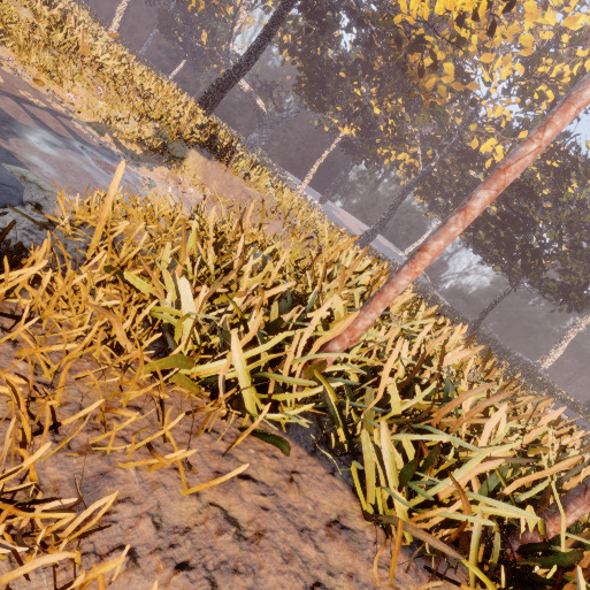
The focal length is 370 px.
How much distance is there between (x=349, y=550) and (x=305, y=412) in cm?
138

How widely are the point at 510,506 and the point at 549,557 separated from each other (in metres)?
0.57

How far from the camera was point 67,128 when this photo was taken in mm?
9473

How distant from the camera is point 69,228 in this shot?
4.20 m

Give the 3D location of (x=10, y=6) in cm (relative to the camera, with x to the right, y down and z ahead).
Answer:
(-1115, -1129, 1394)

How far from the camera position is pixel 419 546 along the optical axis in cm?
279

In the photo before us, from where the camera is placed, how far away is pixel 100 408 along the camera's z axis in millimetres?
2220

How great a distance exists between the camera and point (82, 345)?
7.39 feet

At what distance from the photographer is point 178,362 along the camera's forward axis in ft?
8.00

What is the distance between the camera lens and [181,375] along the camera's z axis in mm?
2524

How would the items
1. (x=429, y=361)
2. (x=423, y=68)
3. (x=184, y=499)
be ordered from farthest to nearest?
(x=423, y=68), (x=429, y=361), (x=184, y=499)

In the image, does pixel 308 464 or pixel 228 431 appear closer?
pixel 228 431

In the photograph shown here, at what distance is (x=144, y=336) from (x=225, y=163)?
12725 mm

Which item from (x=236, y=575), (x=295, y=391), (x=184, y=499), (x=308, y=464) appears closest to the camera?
(x=236, y=575)

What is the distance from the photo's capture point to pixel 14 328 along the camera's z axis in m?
2.39

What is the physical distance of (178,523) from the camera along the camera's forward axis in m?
1.85

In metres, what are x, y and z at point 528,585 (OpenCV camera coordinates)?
(1.58, 1.98, 2.58)

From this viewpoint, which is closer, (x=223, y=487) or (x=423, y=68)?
(x=223, y=487)

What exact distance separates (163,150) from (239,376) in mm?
12257

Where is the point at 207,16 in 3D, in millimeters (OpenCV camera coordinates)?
(-16154, -50738, 67042)

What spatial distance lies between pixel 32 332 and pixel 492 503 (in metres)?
3.42

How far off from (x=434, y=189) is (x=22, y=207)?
146 feet

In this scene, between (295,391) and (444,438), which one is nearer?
(444,438)
